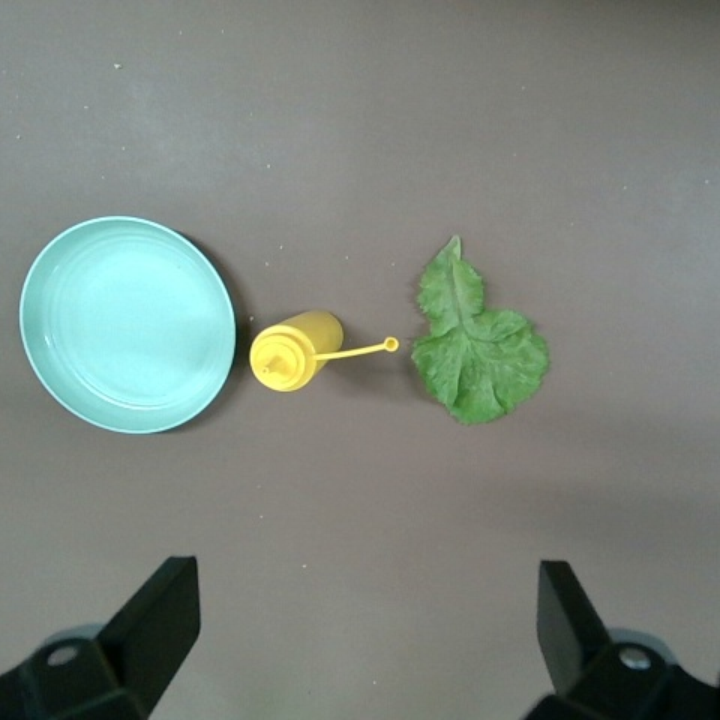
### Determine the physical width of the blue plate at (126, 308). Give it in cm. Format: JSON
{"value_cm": 19.5}

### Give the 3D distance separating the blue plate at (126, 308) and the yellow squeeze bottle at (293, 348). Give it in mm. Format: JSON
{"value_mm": 239}

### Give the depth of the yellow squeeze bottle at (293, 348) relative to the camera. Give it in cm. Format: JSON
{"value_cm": 39.5}

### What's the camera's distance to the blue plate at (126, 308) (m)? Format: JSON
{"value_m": 0.539}

